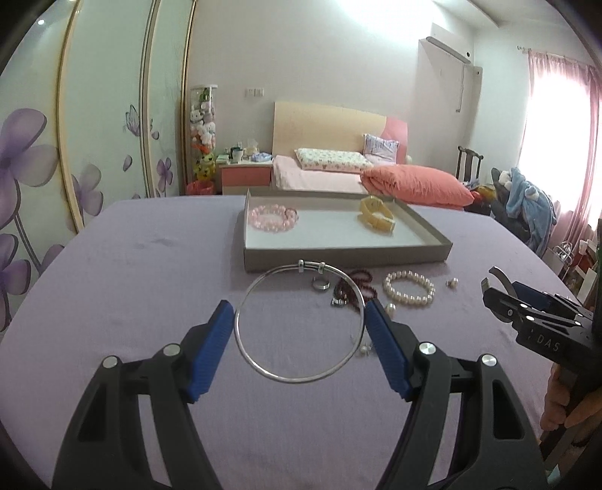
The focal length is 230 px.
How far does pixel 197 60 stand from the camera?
1.501 meters

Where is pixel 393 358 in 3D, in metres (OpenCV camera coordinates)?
(0.035, 0.042, 0.075)

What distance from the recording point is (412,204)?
4.196 feet

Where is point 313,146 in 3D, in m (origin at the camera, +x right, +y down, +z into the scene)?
(0.133, -0.984, 2.138)

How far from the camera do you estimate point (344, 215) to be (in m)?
0.445

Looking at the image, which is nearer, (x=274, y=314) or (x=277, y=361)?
(x=277, y=361)

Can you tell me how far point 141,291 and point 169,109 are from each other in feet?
6.163

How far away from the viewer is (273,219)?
39.5 cm

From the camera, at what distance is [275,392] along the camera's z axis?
0.514 ft

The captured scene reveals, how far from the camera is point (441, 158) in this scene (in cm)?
249.3

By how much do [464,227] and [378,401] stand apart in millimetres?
525

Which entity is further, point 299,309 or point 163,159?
point 163,159

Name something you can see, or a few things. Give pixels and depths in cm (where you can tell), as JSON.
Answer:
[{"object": "grey tray", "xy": [345, 258], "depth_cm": 29.0}, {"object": "loose pearl", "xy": [451, 281], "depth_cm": 28.6}, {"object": "thin silver hoop bangle", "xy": [259, 366]}, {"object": "dark red bead string", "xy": [351, 290]}, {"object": "pearl bracelet", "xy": [408, 288]}, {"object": "pink bead bracelet", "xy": [273, 218]}]

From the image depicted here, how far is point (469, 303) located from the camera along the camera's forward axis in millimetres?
256

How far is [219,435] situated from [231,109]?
2343mm

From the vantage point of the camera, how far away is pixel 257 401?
0.148m

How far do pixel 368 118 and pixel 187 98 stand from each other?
5.964 ft
